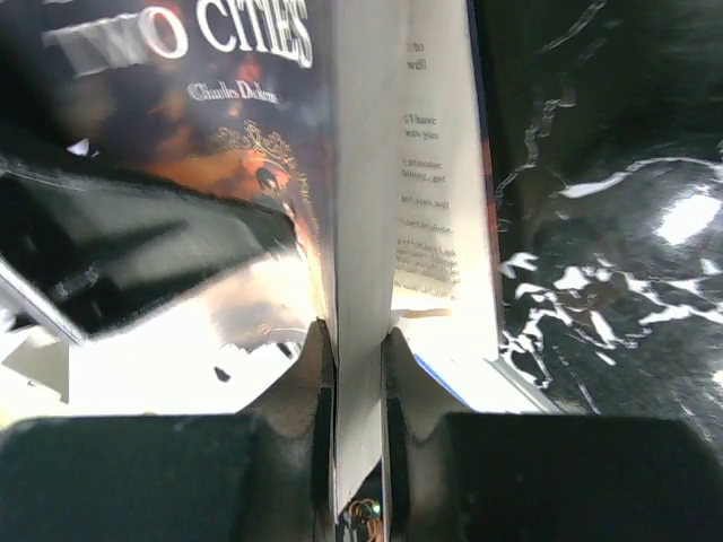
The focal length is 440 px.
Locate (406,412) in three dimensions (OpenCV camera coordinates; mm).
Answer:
(7, 24, 76)

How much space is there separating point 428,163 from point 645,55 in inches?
2.57

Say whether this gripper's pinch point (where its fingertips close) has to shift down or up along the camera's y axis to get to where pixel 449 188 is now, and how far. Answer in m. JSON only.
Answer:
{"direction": "up", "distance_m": 0.047}

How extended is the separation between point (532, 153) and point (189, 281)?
117mm

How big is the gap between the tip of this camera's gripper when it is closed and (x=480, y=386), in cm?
15.0

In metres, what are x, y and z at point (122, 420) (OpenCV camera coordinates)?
(-0.019, 0.011, 0.034)

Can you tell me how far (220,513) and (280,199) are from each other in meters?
0.127

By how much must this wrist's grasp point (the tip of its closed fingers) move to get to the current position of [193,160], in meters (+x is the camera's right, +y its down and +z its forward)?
(-0.062, -0.062, 0.014)

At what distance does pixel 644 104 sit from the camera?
88 millimetres

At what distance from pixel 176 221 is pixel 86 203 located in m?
0.026

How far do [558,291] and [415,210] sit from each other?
0.056 m

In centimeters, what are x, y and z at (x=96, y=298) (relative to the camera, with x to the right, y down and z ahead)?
(-9.3, 0.8, 15.2)

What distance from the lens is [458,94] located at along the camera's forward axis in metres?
0.120

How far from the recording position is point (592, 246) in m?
0.124

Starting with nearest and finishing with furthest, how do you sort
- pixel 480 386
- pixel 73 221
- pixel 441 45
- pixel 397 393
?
pixel 397 393 < pixel 441 45 < pixel 73 221 < pixel 480 386

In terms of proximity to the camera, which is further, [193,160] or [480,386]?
[480,386]

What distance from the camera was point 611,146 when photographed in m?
0.099

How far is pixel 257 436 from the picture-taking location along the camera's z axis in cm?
4.0

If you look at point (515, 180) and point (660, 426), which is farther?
point (515, 180)

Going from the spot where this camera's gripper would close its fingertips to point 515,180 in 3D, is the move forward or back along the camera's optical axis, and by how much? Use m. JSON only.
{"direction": "back", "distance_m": 0.019}

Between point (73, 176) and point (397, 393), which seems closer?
point (397, 393)

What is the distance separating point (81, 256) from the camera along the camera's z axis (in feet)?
0.467

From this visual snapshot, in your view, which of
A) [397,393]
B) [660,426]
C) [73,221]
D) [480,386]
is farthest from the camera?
[480,386]

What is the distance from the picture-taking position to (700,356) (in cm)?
12.0

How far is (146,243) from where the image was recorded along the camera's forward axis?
5.63 inches

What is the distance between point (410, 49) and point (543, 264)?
7.9cm

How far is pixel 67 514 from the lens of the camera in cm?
3.0
